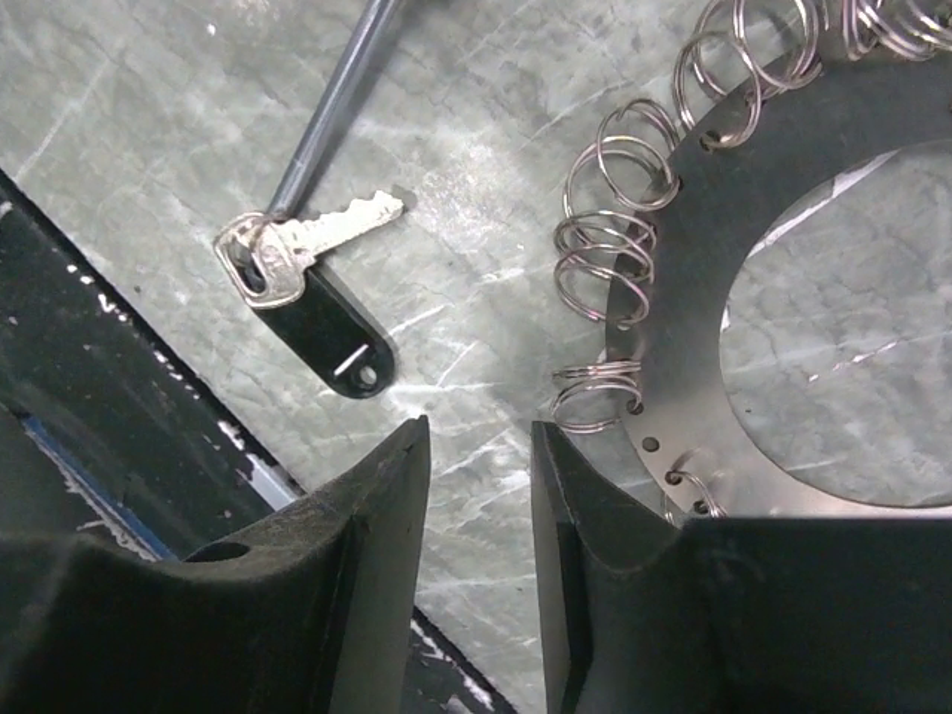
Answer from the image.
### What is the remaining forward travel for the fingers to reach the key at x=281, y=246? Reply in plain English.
Ignoring sideways offset, the key at x=281, y=246 is ahead of the fingertips along the approach axis by 5 cm.

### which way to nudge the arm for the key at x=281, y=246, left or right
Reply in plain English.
With the gripper as reference, the key at x=281, y=246 sits to the left.

